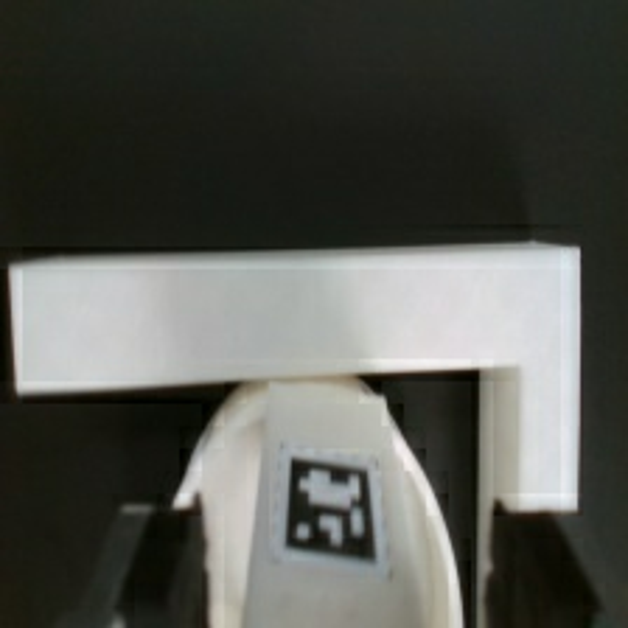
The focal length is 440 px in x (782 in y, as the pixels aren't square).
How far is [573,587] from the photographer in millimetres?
71

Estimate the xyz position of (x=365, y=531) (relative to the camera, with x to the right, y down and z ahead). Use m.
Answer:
(0.011, 0.028, 0.099)

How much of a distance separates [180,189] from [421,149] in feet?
0.284

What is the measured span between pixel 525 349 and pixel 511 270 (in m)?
0.015

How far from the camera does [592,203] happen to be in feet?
0.549

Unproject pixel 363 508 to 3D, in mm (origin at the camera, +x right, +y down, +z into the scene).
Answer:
(10, 26, 103)

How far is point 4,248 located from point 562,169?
200mm

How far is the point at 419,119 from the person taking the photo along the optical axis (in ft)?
0.526

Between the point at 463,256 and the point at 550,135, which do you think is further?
the point at 550,135

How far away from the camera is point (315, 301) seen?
0.431 ft

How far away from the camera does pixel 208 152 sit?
0.511 feet

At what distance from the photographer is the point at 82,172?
0.153 metres

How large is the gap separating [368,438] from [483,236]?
7.4cm

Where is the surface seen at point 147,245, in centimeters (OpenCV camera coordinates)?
(-6.0, -1.3, 15.6)

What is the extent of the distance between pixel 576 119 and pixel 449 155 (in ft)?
0.158

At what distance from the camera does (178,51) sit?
0.502ft

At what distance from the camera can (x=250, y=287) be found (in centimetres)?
13.0

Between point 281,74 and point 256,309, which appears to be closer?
point 256,309

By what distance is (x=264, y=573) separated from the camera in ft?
0.284

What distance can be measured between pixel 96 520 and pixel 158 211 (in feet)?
0.219

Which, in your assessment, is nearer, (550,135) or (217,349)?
(217,349)
